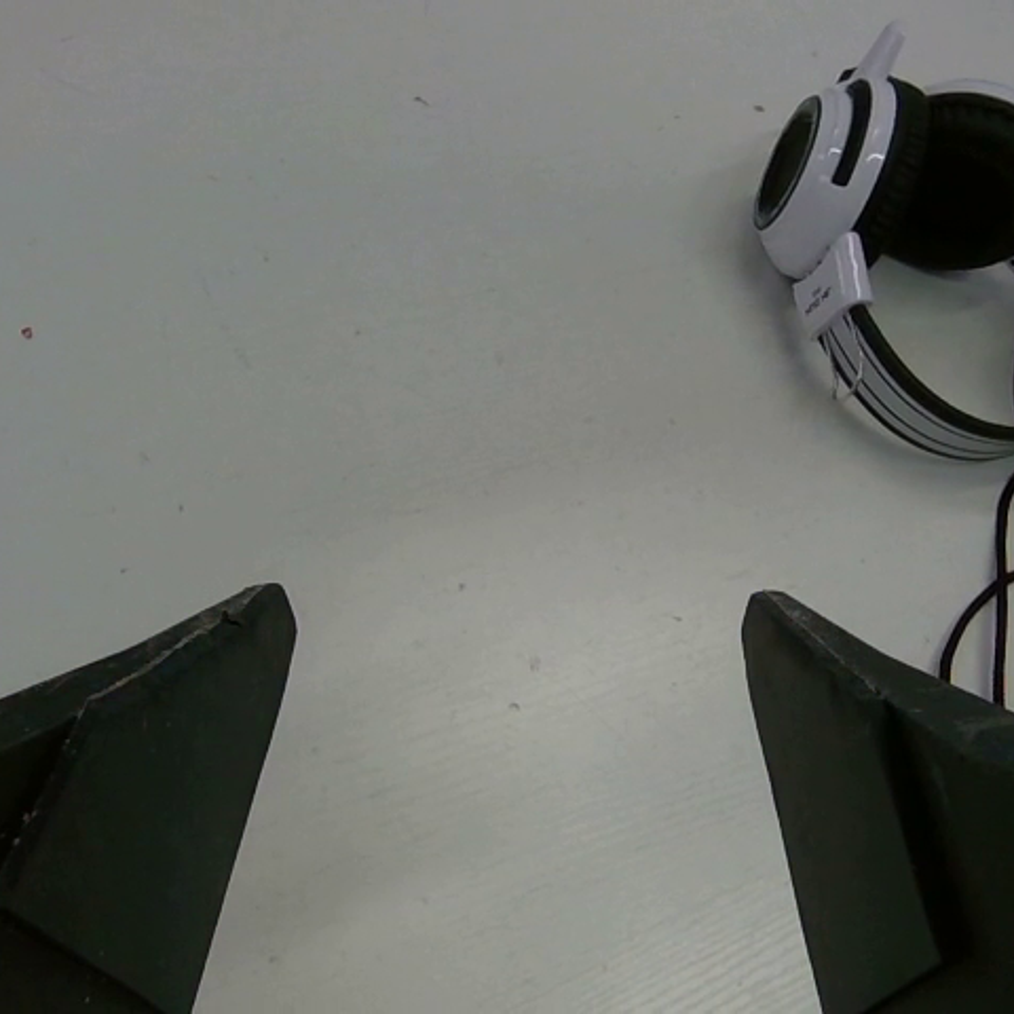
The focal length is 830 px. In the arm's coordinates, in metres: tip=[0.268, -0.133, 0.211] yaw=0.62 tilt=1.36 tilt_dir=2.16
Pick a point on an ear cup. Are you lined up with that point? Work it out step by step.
Ear cup: at (989, 184)
Going straight down, the gripper lands at: (455, 786)
Offset right in the picture ≈ 0.240 m
Offset up in the picture ≈ 0.278 m
Picture right, in the arm's axes = (cos(yaw), sin(yaw)) = (cos(0.62), sin(0.62)) = (0.814, 0.581)
Picture up, in the arm's axes = (-sin(yaw), cos(yaw)) = (-0.581, 0.814)
Move = offset right × picture right + offset up × picture up = 0.240 × (0.814, 0.581) + 0.278 × (-0.581, 0.814) = (0.034, 0.366) m
New position = tip + move = (0.268, -0.133) + (0.034, 0.366) = (0.302, 0.233) m
Length of the move = √(0.034² + 0.366²) = 0.368 m
Lined up (within 0.02 m)? 0.368 ≥ 0.02, so no
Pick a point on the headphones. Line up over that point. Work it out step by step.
Headphones: at (936, 178)
Going straight down, the gripper lands at: (455, 786)
Offset right in the picture ≈ 0.220 m
Offset up in the picture ≈ 0.287 m
Picture right, in the arm's axes = (cos(yaw), sin(yaw)) = (cos(0.62), sin(0.62)) = (0.814, 0.581)
Picture up, in the arm's axes = (-sin(yaw), cos(yaw)) = (-0.581, 0.814)
Move = offset right × picture right + offset up × picture up = 0.220 × (0.814, 0.581) + 0.287 × (-0.581, 0.814) = (0.012, 0.361) m
New position = tip + move = (0.268, -0.133) + (0.012, 0.361) = (0.280, 0.228) m
Length of the move = √(0.012² + 0.361²) = 0.361 m
Lined up already (within 0.02 m)? 0.361 ≥ 0.02, so no
